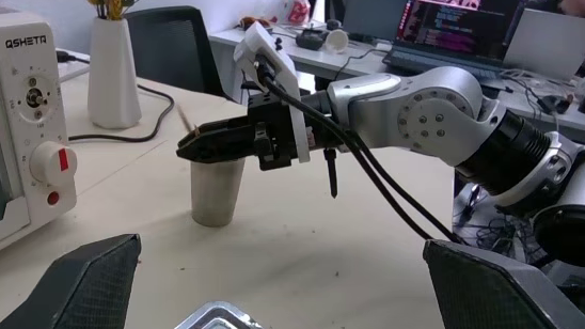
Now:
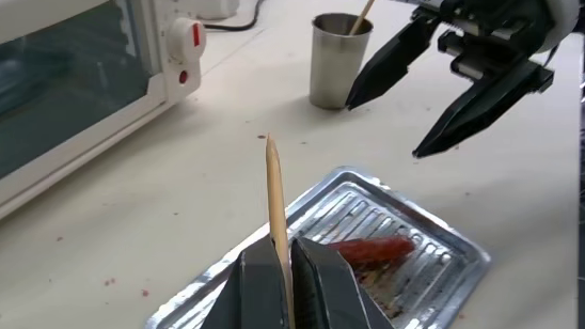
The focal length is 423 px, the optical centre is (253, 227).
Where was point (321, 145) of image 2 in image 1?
[199, 272]
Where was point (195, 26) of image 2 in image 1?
[62, 151]
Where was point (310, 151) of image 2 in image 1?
[186, 278]
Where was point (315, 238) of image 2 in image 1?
out of view
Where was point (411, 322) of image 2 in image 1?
out of view
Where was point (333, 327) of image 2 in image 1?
on the gripper
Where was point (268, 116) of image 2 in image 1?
[148, 238]
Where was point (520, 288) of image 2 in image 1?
out of view
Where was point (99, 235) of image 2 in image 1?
out of view
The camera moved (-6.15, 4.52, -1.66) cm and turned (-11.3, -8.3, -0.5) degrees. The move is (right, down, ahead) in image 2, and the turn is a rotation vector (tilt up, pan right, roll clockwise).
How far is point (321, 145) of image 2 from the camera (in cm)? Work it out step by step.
Match in image 1: (199, 272)
Lens distortion: small
Without the rotation = (199, 272) rotated by (11.3, 8.3, 0.5) degrees = (261, 188)
Disparity in x = 261 - 321 = -60 px
Pixels from centre = 261 - 253 = 8 px
Depth = (focal length * move right - pixels from centre * move ahead) / disparity = (423 * (-6.15) - 8 * (-1.66)) / (-60) = (-2601.45 - (-13.28)) / (-60) = -2588.17 / (-60) = 43.1 cm
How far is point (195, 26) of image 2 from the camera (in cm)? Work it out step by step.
Match in image 1: (62, 151)
Lens distortion: small
Without the rotation = (62, 151) rotated by (11.3, 8.3, 0.5) degrees = (125, 66)
Disparity in x = 125 - 195 = -70 px
Pixels from centre = 125 - 253 = -128 px
Depth = (focal length * move right - pixels from centre * move ahead) / disparity = (423 * (-6.15) - (-128) * (-1.66)) / (-70) = (-2601.45 - 212.48) / (-70) = -2813.93 / (-70) = 40.2 cm
